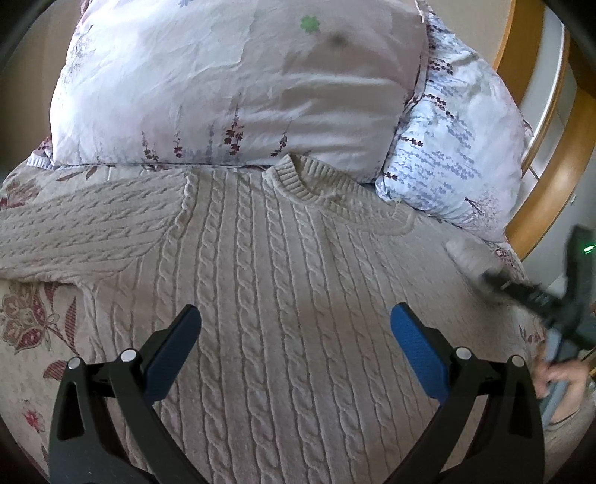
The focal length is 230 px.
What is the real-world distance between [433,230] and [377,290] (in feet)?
0.634

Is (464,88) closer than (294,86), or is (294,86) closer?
(294,86)

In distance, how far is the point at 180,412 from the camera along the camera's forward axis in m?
0.089

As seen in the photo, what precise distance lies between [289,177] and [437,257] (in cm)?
22.1

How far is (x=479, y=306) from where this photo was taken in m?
0.223

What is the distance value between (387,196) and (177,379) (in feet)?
1.129

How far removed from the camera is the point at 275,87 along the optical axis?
194 millimetres

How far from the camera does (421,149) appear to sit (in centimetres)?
28.8

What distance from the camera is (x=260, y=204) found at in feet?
0.760

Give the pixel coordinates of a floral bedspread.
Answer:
(33,327)

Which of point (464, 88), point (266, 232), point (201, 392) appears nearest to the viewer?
point (201, 392)

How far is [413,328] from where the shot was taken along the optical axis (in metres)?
0.084

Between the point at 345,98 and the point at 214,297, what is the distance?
25.1 cm

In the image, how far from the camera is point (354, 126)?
255 millimetres

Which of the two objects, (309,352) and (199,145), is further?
(199,145)

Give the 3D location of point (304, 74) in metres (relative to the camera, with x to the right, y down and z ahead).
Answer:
(0.008, -0.177, 0.192)

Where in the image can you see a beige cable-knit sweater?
[283, 283]

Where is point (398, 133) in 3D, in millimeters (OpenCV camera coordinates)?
(158, -171, 304)

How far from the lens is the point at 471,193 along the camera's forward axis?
0.309 metres
